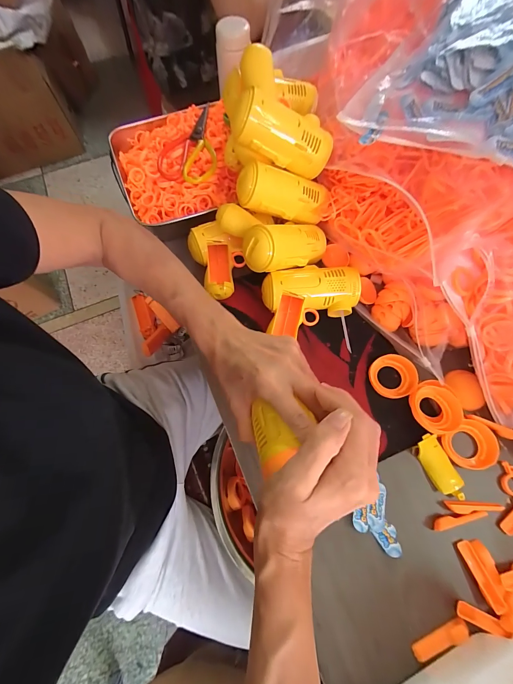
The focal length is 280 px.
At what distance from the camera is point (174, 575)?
1.335 ft

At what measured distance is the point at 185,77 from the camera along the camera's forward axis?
85.2cm

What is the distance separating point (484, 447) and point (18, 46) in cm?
193.9

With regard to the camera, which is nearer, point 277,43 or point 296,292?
point 296,292

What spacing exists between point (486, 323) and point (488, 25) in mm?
303

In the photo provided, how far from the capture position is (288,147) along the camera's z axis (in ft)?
1.18

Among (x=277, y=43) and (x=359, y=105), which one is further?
(x=277, y=43)

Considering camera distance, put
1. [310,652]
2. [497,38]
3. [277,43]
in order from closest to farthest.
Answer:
[310,652]
[497,38]
[277,43]

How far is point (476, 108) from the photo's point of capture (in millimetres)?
309

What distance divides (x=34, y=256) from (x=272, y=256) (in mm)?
251

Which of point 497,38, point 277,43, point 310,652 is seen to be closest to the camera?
point 310,652

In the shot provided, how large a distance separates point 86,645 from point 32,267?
3.723ft

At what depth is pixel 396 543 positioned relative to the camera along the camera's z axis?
320mm

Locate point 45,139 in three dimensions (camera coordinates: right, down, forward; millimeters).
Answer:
(-1078, -1031, 1383)

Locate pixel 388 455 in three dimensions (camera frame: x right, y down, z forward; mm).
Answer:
(165, 142, 357)

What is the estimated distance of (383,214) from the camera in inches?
14.85

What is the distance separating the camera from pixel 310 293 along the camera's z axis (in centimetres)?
38.7

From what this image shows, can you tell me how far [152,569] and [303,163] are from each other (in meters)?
0.60

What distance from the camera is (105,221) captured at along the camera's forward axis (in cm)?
30.3

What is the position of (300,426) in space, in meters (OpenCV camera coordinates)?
(0.033, 0.064, 0.212)

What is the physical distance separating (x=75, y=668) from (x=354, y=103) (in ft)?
4.71

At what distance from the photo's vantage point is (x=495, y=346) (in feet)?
1.14

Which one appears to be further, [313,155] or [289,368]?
[313,155]
